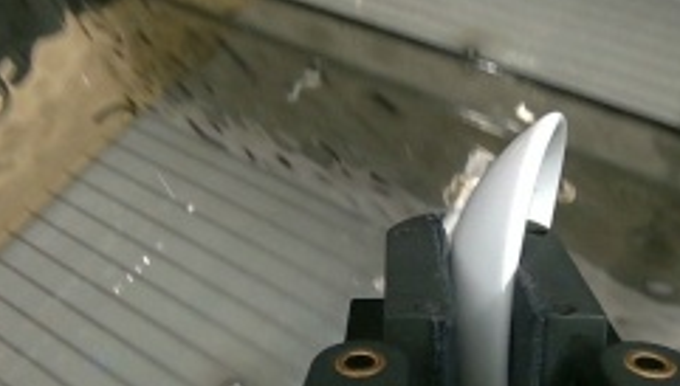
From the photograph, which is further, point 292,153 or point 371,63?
point 292,153

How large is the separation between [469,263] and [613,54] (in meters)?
0.198

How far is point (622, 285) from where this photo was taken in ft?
0.556

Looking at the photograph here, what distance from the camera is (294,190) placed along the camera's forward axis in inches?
9.16

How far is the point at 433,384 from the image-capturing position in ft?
0.253

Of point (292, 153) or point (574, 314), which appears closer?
point (574, 314)

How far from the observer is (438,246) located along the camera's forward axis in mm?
97

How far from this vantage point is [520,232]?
91 mm

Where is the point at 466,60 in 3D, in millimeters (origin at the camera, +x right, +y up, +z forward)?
(32, 33, 153)

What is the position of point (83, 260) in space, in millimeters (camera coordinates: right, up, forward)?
(-91, -25, 231)

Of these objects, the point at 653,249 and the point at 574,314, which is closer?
the point at 574,314

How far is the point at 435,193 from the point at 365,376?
12.7 centimetres

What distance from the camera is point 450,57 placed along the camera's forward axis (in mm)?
155

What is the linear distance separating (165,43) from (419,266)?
157 millimetres

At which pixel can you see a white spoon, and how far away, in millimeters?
(506, 260), 90 millimeters

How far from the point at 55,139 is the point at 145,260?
0.219 feet

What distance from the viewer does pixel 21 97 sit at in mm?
240

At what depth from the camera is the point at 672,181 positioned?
0.430 ft
